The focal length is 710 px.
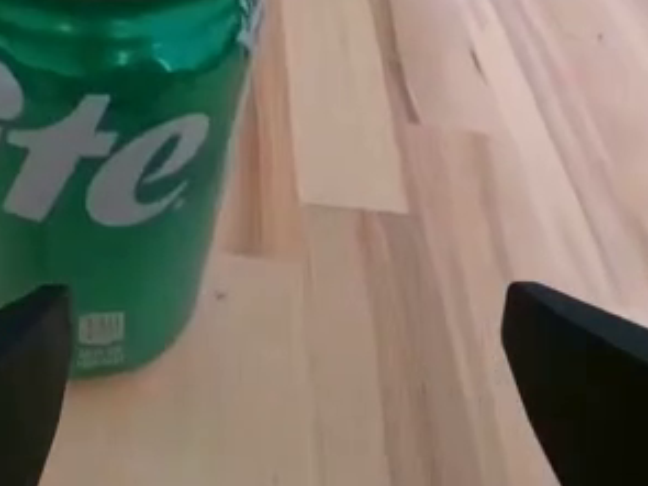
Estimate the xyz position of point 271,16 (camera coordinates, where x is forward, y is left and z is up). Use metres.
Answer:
(0.319, 0.024, 0.104)

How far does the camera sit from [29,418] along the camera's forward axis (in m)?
0.087

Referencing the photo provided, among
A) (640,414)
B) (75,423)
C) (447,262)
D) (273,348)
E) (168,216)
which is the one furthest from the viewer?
(447,262)

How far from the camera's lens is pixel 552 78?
0.343m

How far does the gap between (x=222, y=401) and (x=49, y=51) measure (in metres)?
0.120

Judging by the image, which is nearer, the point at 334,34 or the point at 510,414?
the point at 510,414

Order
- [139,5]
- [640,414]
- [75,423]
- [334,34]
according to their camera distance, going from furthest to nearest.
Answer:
1. [334,34]
2. [75,423]
3. [139,5]
4. [640,414]

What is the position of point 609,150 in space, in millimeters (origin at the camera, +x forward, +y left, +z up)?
(318, -120, 40)

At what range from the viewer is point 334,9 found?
33.6 cm

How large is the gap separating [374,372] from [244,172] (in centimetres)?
8.5

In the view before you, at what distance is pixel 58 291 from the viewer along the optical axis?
0.101 metres

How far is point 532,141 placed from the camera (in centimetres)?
30.9

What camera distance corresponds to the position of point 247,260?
0.231 m

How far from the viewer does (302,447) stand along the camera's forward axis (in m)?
0.197

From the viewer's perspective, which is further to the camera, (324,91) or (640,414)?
(324,91)

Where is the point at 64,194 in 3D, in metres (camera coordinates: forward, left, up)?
(0.125, 0.047, 0.009)

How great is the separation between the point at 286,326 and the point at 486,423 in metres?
0.064

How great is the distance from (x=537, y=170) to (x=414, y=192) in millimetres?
59

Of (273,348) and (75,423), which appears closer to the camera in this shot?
(75,423)

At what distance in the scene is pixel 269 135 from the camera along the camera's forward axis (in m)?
0.270

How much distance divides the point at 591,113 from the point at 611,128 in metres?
0.011

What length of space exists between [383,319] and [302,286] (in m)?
0.027

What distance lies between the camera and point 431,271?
249mm
